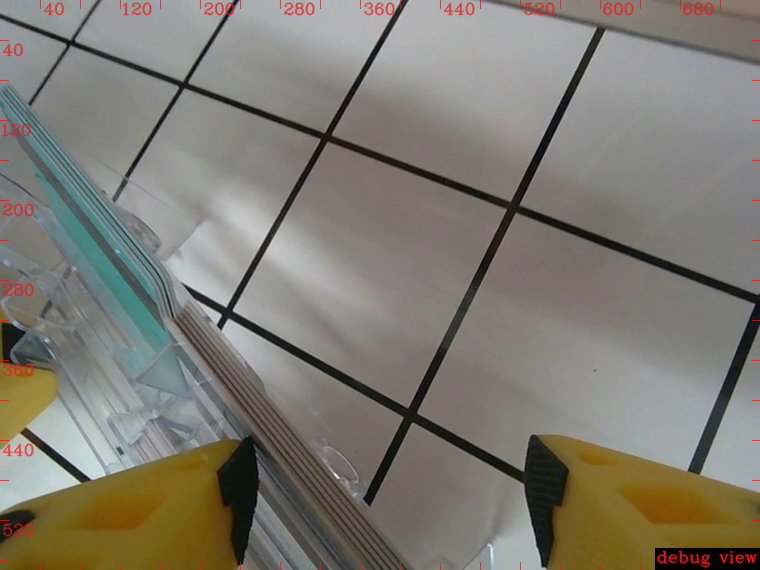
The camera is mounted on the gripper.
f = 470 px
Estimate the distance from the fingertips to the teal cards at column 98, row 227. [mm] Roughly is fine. 88
